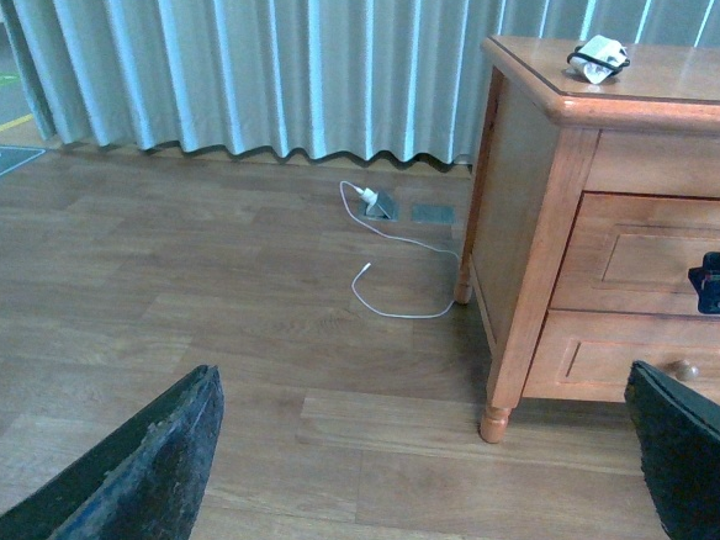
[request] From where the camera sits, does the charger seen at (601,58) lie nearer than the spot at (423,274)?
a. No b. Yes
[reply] b
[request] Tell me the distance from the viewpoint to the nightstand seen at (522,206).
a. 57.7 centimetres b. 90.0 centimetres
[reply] a
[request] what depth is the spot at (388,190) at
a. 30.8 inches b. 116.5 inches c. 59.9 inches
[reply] c
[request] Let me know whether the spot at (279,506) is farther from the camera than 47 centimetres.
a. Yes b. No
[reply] a
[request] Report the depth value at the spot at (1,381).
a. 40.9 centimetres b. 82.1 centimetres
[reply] b
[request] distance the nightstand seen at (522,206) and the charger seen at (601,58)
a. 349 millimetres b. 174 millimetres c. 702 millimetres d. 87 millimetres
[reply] b
